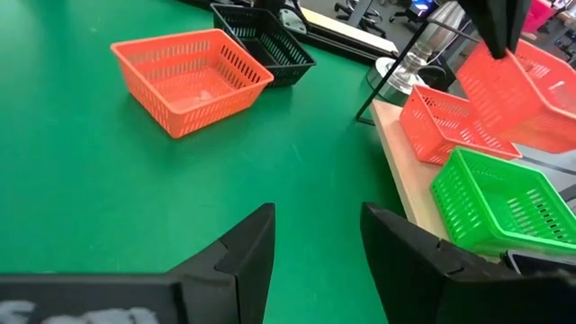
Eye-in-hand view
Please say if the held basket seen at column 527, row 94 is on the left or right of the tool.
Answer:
right
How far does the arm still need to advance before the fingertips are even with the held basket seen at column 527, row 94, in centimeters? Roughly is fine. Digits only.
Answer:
17
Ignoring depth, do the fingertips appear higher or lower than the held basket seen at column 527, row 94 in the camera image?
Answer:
lower
